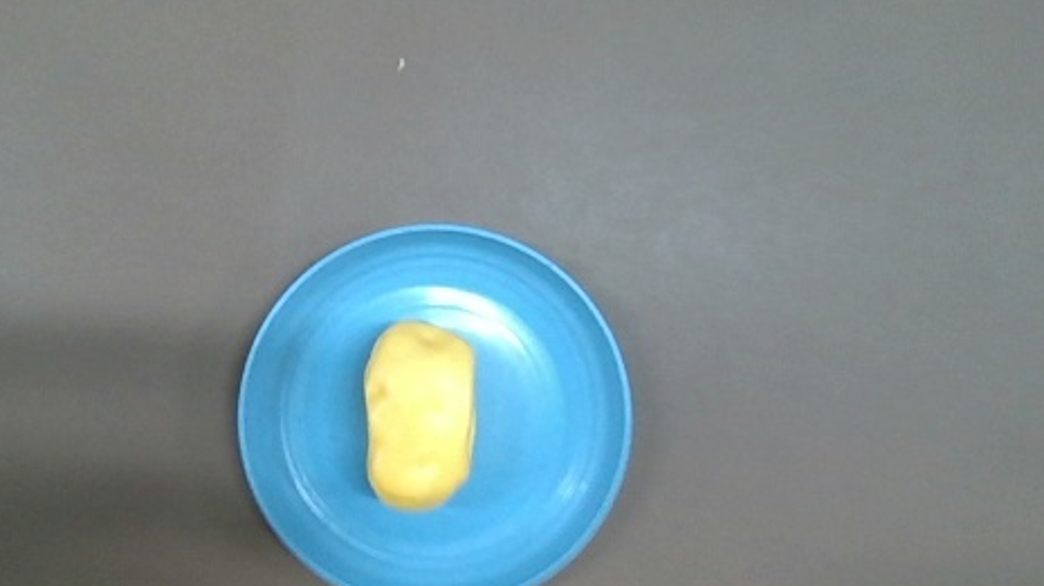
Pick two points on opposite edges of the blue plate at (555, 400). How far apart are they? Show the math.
Actual span ≈ 19.6 cm
Edge pixels: (239, 418), (629, 418)
Apparent span = 629 - 239 = 390 px
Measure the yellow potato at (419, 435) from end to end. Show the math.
Actual span ≈ 8.9 cm
Edge pixels: (419, 322), (419, 508)
Apparent span = 508 - 322 = 186 px
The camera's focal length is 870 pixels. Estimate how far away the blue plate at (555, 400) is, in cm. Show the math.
Depth = focal length * actual span / apparent span = 870 * 19.6 / 390 = 43.7 cm
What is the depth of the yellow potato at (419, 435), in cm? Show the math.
Depth = focal length * actual span / apparent span = 870 * 8.9 / 186 = 41.6 cm
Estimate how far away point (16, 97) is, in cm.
43.3
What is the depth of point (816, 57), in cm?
42.7
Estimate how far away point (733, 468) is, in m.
0.46
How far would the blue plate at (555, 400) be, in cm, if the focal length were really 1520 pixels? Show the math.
Depth = focal length * actual span / apparent span = 1520 * 19.6 / 390 = 76.4 cm
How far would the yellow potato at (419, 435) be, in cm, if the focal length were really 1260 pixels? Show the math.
Depth = focal length * actual span / apparent span = 1260 * 8.9 / 186 = 60.3 cm
